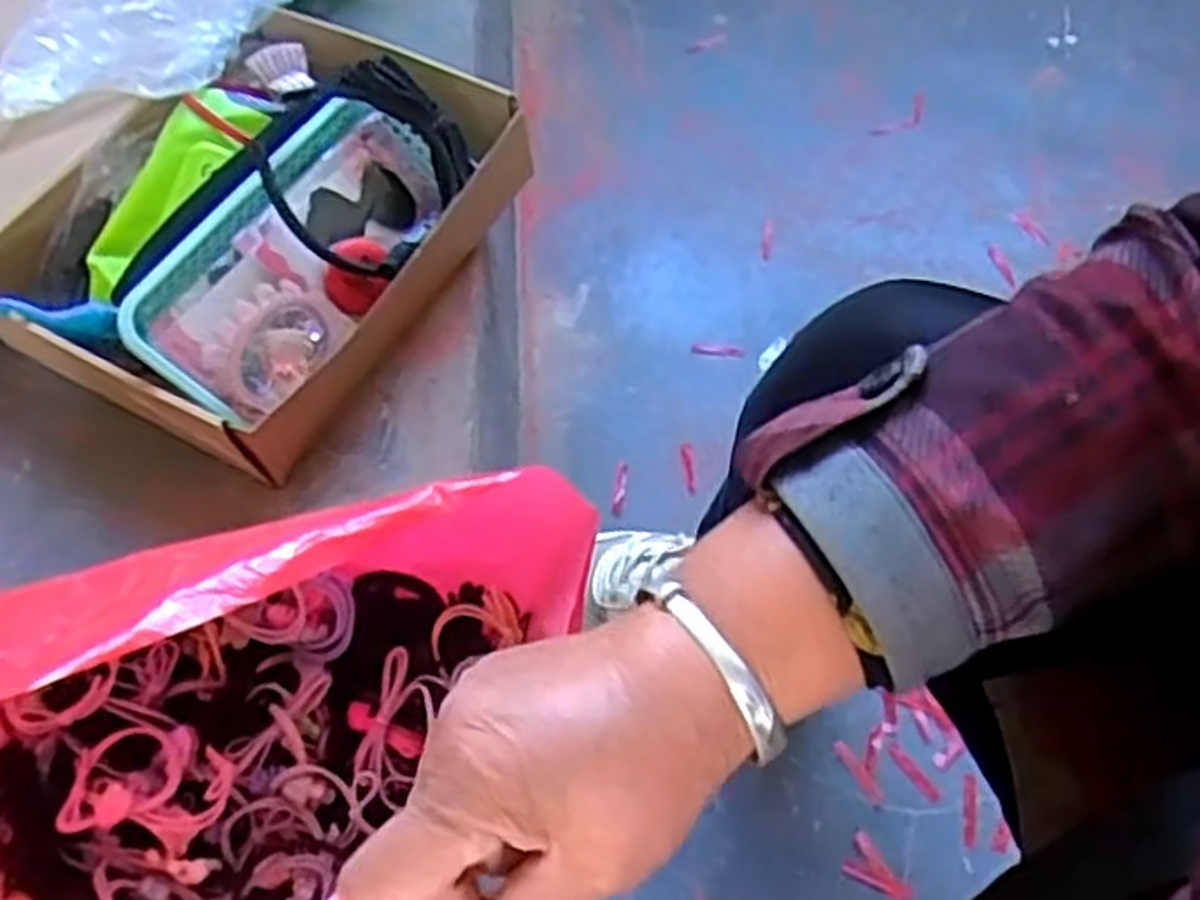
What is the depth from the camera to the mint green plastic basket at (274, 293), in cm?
75.0
